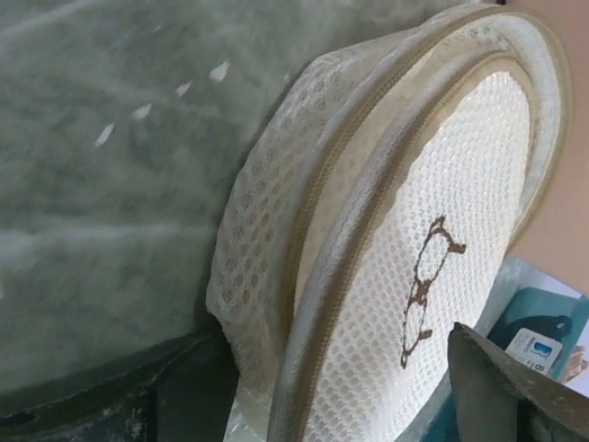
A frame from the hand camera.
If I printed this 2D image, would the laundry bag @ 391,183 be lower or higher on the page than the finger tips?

higher

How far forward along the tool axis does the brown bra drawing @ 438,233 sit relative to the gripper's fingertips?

38 millimeters

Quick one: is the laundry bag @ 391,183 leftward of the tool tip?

no

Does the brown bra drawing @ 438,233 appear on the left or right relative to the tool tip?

right

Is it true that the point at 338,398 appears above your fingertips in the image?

no

